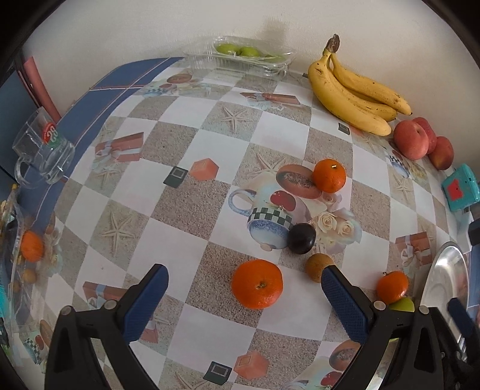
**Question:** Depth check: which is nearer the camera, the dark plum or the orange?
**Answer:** the orange

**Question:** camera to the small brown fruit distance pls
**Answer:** 138 mm

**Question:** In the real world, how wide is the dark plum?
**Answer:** 24 mm

